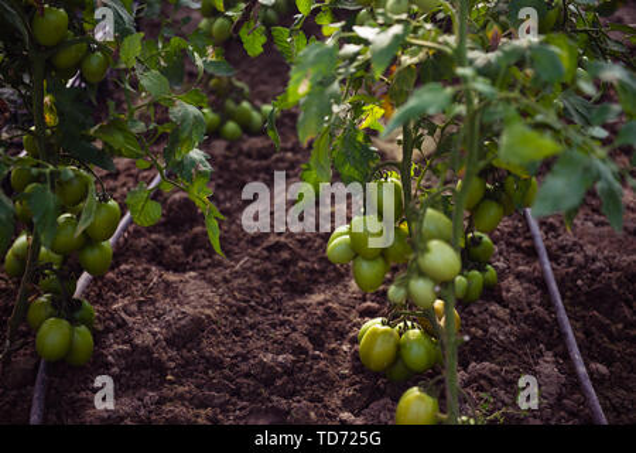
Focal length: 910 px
Prompt: Which one is less deep in the scene, the green leaf @ (421, 105) or the cluster of green tomatoes @ (60, 258)?
[a] the cluster of green tomatoes
[b] the green leaf
Response: b

Prompt: The green leaf @ (421, 105) and the unripe tomato @ (390, 203): distance?
[a] 0.4 ft
[b] 0.8 ft
Response: b

Prompt: Does the black hose @ (566, 322) or the green tomato @ (417, 350) sit farther from the camera?
[a] the black hose
[b] the green tomato
Response: a

Prompt: Measure the black hose @ (566, 322) to the cluster of green tomatoes @ (60, 258), straight line.
[a] 5.4 ft
[b] 1.3 ft
[c] 0.7 ft
[d] 2.7 ft
Response: d

